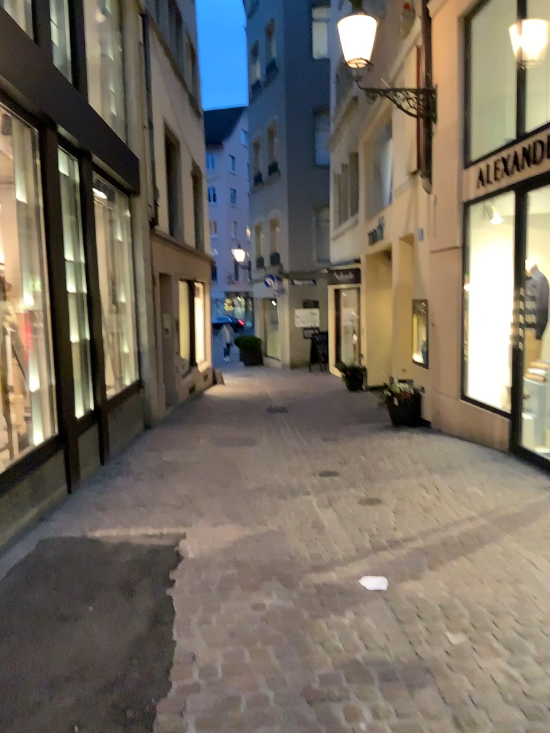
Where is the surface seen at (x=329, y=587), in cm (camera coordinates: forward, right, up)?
(312, 28, -117)

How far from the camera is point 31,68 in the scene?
407 centimetres

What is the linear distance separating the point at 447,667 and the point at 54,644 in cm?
163

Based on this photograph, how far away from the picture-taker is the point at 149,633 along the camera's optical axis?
2699mm

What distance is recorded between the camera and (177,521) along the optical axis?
14.1ft

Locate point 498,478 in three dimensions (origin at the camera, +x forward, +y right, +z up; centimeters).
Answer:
(495, 182, -97)

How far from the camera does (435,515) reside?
4211 mm

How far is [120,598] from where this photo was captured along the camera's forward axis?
3.04m

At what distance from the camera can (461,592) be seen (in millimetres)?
3045

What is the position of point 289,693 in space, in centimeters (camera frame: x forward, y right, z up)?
(225, 6, -123)

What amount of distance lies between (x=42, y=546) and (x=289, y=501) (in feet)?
5.98

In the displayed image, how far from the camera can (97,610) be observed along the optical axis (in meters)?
2.92

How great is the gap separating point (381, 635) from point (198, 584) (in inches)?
40.4

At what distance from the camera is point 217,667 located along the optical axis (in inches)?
94.7

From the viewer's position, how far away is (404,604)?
9.60 feet
